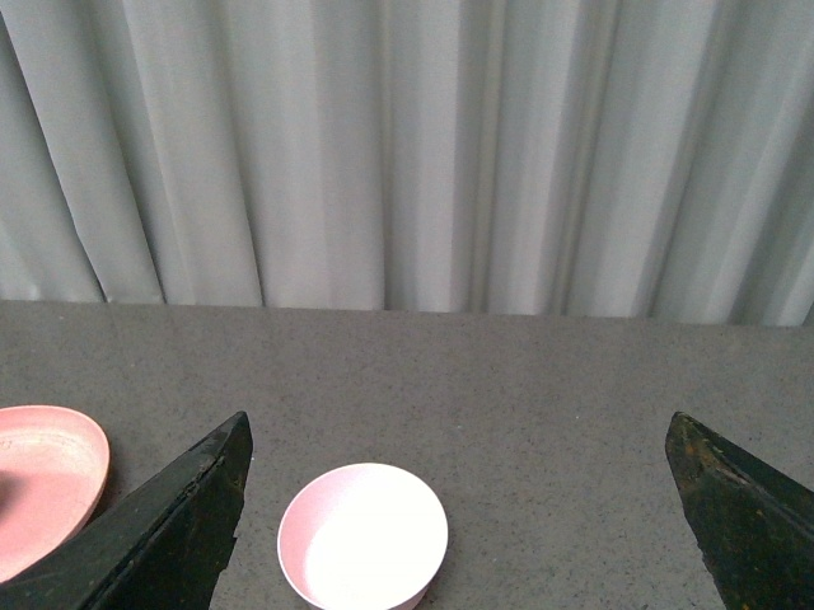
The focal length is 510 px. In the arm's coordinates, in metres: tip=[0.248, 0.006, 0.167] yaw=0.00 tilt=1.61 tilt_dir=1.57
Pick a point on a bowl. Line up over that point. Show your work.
Bowl: pixel (363, 535)
Spot straight below the gripper: below the picture
Offset right in the picture ≈ -0.051 m
Offset up in the picture ≈ 0.200 m
Picture right, in the arm's axes = (cos(yaw), sin(yaw)) = (cos(0.00), sin(0.00)) = (1.000, 0.000)
Picture up, in the arm's axes = (-sin(yaw), cos(yaw)) = (0.000, 1.000)
Move = offset right × picture right + offset up × picture up = -0.051 × (1.000, 0.000) + 0.200 × (0.000, 1.000) = (-0.051, 0.200) m
New position = tip + move = (0.248, 0.006) + (-0.051, 0.200) = (0.197, 0.206) m
Length of the move = √((-0.051)² + 0.200²) = 0.206 m
Lined up to begin with (within 0.02 m)? 0.206 ≥ 0.02, so no
